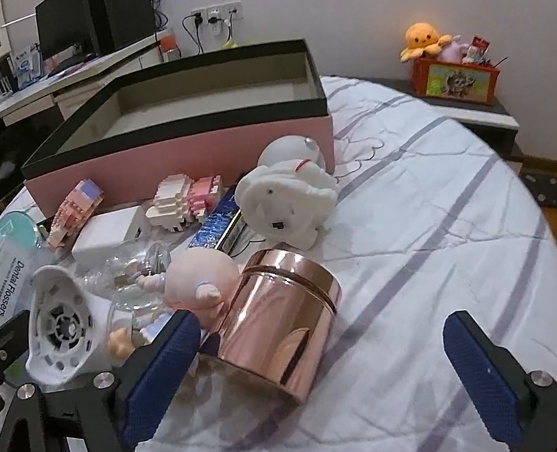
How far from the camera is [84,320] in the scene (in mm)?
128

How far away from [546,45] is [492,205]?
57.44 inches

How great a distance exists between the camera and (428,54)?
934 millimetres

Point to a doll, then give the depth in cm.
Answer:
(198, 277), 13.8 cm

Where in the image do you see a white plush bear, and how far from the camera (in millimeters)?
(290, 200), 165 millimeters

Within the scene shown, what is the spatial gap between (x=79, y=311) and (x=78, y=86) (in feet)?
3.947

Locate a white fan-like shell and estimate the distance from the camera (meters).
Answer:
(60, 328), 0.126 meters

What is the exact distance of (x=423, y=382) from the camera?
11.2cm

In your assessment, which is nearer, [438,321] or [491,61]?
[438,321]

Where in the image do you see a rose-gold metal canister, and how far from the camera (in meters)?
(275,328), 0.108 meters

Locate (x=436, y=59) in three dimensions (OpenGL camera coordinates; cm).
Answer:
(55.7, 62.0, -93.4)

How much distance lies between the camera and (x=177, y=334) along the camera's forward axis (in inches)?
3.69

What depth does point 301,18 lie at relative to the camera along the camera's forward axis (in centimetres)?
112.3

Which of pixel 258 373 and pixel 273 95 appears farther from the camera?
pixel 273 95

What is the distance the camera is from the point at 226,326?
11.1 centimetres

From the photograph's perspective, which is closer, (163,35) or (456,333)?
(456,333)

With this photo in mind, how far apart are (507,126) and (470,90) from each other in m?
0.208

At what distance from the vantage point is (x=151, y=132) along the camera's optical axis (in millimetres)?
207

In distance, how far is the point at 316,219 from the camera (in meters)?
0.169

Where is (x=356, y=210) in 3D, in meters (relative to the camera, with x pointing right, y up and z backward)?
(0.050, 0.010, -0.196)

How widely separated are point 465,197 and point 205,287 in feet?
0.573
